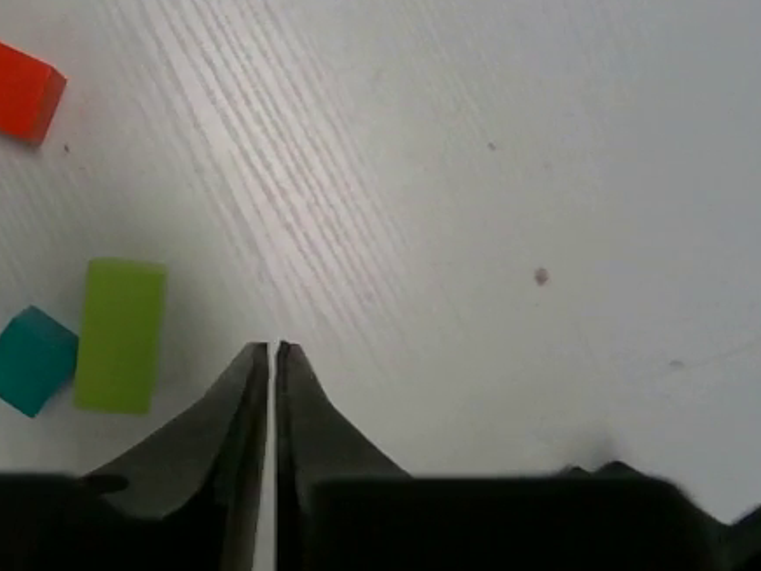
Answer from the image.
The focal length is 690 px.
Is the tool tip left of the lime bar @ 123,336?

No.

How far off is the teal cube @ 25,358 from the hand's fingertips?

Roughly 0.113 m.

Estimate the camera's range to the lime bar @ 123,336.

Roughly 0.227 m.

